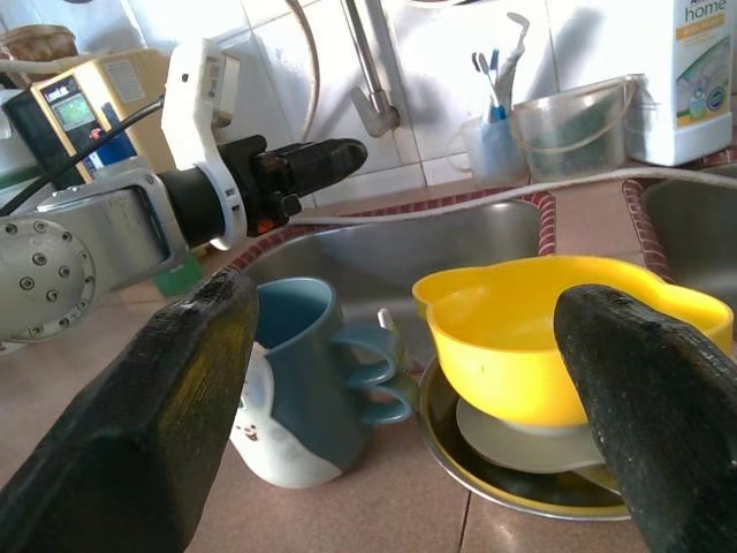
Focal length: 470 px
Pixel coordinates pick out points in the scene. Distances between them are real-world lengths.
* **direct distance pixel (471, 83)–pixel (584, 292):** 56cm
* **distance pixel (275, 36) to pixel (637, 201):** 51cm
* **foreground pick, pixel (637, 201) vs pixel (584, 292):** Pixel (584, 292)
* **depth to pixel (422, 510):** 22cm
